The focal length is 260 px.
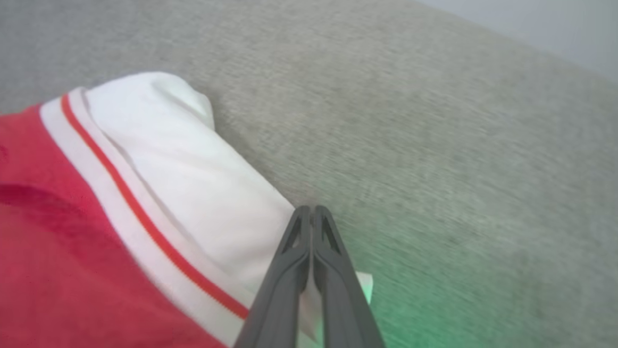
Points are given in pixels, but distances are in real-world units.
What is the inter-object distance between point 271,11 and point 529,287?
0.709ft

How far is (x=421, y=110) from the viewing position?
0.151 metres

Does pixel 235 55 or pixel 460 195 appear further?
pixel 235 55

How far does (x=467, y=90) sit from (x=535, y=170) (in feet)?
0.192

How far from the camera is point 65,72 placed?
14.9 cm

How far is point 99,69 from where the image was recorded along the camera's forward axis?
15.1 cm

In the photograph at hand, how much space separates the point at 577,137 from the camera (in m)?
0.153

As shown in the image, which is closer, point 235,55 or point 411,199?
point 411,199

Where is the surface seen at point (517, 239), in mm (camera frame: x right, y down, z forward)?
(100, 31, 126)

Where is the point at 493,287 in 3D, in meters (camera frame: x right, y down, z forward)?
(0.082, 0.050, 0.117)

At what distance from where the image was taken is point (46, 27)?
0.538 ft

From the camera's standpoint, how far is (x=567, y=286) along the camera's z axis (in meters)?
0.119

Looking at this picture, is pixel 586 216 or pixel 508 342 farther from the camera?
pixel 586 216

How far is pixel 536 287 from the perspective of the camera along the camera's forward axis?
0.387ft

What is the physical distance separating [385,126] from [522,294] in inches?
3.93

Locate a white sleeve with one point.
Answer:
[181,179]

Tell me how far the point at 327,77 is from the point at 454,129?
7.8 cm

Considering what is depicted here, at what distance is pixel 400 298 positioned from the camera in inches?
4.47
